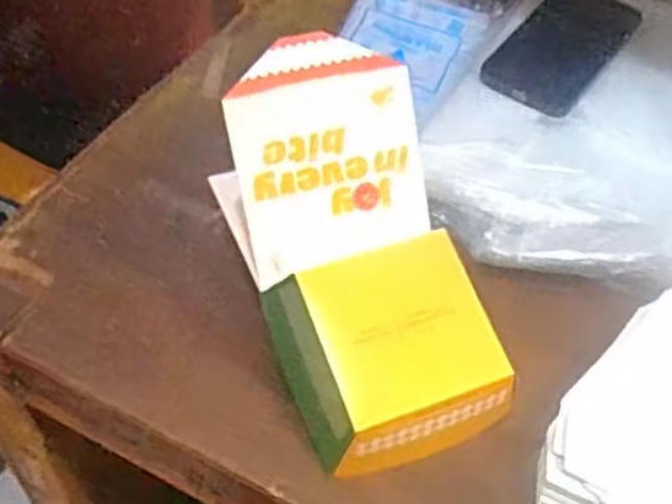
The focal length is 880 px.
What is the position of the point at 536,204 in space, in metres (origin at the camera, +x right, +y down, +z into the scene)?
(0.127, -0.030, 0.555)

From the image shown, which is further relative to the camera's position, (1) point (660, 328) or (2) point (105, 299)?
(2) point (105, 299)

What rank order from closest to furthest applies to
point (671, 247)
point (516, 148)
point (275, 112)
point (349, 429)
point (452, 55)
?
point (349, 429) < point (275, 112) < point (671, 247) < point (516, 148) < point (452, 55)

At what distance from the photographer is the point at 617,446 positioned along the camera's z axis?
448 millimetres

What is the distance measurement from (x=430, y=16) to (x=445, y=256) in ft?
0.961

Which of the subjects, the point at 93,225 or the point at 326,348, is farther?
the point at 93,225

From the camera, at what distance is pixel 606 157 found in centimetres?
59.9

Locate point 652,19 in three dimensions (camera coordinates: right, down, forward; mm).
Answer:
(249, -183, 683)

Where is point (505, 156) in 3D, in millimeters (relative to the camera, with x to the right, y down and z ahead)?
(113, -64, 585)

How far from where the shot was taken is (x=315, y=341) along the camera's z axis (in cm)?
44.7

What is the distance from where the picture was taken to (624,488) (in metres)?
0.428

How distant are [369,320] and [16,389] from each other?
0.238 m

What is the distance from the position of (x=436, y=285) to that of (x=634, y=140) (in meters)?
0.245

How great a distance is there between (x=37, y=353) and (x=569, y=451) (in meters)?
0.309

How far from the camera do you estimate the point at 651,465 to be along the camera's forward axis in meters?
0.445

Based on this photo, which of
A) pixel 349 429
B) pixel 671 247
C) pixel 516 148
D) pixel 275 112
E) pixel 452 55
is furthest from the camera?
pixel 452 55

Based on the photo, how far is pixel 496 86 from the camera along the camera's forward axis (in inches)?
24.96

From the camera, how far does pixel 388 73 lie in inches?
19.25

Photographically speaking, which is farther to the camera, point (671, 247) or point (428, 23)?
point (428, 23)

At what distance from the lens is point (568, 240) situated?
1.765ft

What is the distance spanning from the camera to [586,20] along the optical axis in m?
0.671

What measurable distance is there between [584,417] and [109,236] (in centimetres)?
31.3
